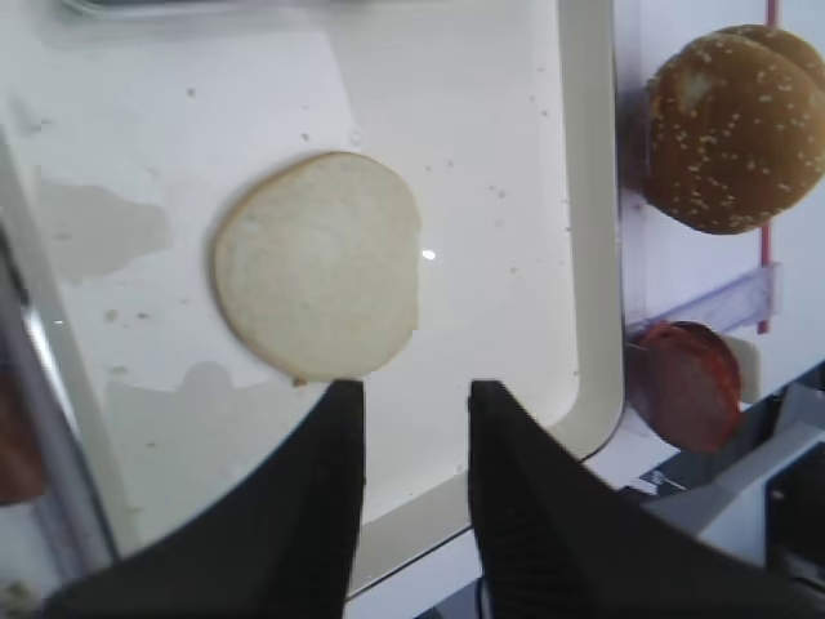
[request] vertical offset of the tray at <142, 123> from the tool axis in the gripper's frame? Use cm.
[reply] 4.2 cm up
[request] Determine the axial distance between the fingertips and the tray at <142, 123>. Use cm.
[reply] approx. 11.0 cm
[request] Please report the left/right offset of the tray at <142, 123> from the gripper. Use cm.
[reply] 8.8 cm left
